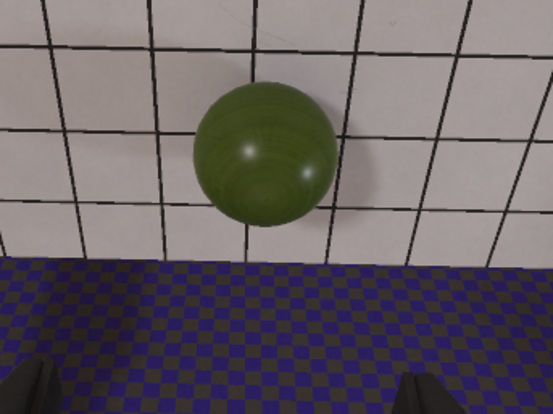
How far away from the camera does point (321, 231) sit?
34.1cm

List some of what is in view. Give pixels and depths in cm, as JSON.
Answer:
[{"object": "ball", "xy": [265, 153], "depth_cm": 24.6}]

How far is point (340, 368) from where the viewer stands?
0.713 meters

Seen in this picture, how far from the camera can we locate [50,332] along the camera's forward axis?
723 mm

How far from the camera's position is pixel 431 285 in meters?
0.808

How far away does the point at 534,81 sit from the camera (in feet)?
0.953
